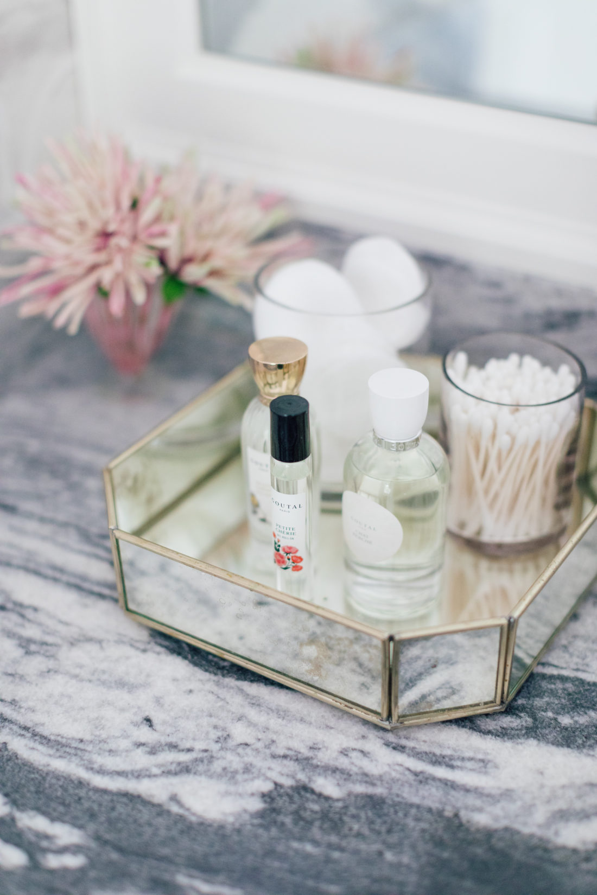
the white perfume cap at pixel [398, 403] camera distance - 24.2 inches
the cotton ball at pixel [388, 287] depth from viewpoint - 29.0 inches
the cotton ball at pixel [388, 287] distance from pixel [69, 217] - 7.2 inches
